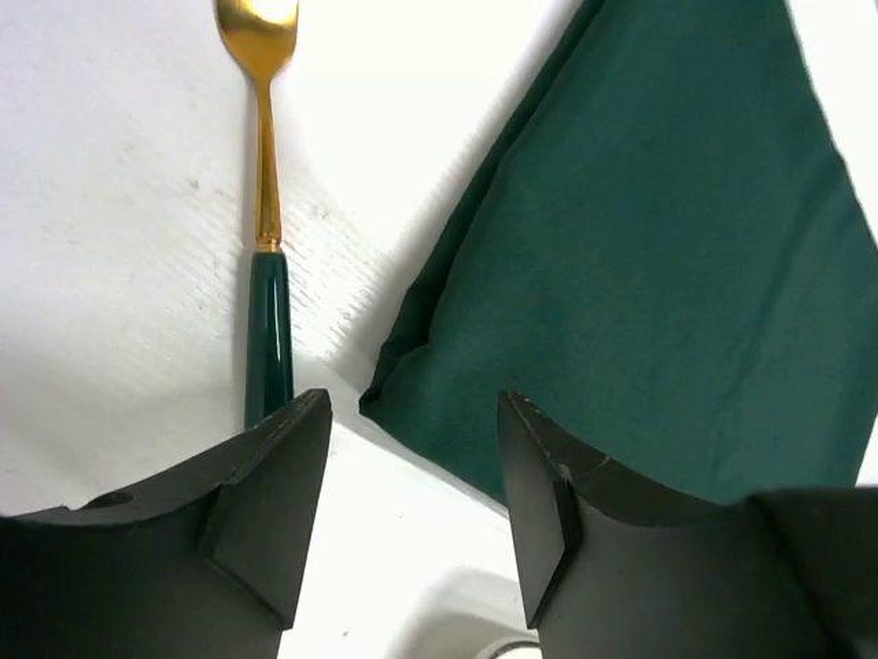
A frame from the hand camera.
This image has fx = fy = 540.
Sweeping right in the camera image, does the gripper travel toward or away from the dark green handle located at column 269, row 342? Away from
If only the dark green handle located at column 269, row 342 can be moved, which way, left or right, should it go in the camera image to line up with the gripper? Right
